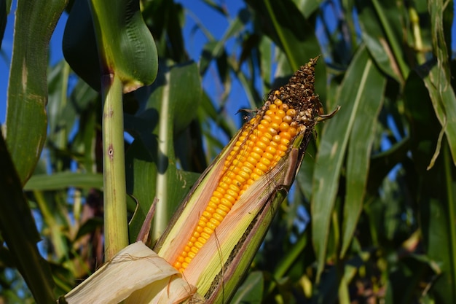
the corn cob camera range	53.9 cm
